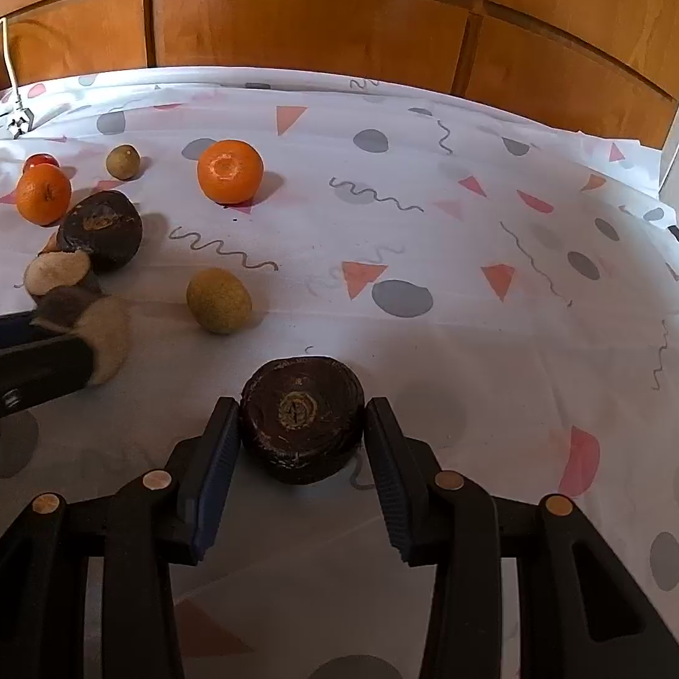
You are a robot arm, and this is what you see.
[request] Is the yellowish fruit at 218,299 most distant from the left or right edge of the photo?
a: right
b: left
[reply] a
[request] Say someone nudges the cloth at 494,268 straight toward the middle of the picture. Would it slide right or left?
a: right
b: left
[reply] b
